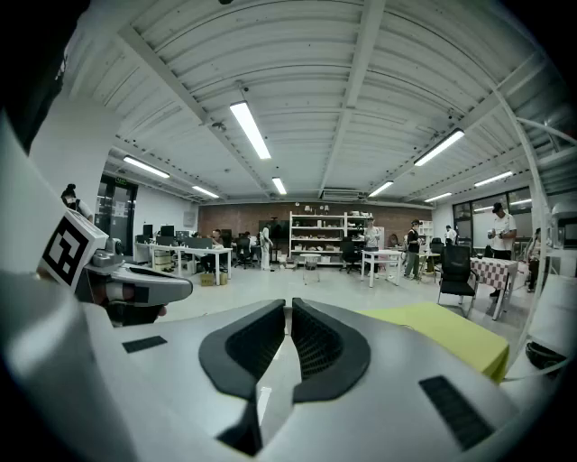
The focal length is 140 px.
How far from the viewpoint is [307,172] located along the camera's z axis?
3490mm

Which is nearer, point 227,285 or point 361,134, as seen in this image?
point 361,134

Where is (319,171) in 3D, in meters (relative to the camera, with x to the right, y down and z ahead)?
(0.798, -1.637, 3.393)

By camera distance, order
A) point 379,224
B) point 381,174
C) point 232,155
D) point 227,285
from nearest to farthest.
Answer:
point 232,155
point 227,285
point 381,174
point 379,224

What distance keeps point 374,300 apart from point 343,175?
316.5cm

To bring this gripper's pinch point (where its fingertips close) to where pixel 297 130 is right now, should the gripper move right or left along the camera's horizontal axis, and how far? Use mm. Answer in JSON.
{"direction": "right", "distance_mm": 133}

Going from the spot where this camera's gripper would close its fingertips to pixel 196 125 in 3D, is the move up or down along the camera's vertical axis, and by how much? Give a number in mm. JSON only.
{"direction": "up", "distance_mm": 1827}

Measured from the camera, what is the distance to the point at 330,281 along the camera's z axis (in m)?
3.144

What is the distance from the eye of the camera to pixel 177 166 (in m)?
2.772

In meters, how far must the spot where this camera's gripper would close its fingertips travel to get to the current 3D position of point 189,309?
2.296

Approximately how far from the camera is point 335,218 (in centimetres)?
462.8

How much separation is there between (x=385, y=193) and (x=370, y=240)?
2472 millimetres

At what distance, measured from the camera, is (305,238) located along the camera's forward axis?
15.226ft

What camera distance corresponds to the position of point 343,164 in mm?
2979

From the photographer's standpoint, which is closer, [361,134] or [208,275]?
[361,134]

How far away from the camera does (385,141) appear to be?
1.905 metres

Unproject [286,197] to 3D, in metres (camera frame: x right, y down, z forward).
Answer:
(-0.119, -1.326, 4.867)

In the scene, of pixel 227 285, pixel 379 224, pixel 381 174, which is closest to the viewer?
pixel 227 285

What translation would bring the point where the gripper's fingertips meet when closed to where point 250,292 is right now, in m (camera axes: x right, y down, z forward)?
(-0.736, 1.068, 2.301)

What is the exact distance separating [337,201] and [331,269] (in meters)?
2.412

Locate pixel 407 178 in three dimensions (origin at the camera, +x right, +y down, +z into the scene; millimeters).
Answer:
(3388, -1585, 3018)

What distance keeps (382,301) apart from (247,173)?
3945 millimetres

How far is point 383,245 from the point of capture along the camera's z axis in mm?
4160

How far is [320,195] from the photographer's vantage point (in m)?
4.579

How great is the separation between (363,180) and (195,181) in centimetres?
517.2

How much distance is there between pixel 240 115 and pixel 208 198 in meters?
4.333

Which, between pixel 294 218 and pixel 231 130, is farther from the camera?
pixel 294 218
